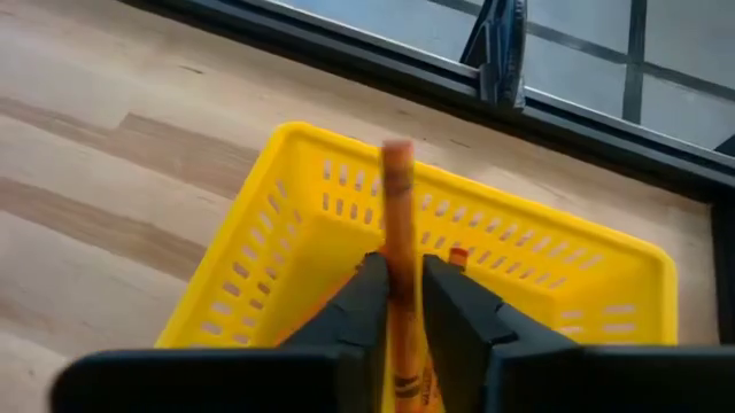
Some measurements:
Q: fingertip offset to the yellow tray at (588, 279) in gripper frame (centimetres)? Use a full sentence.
From the current fingertip position, the yellow tray is reached by moving 7.8 centimetres to the right, 2.7 centimetres down and 3.8 centimetres forward.
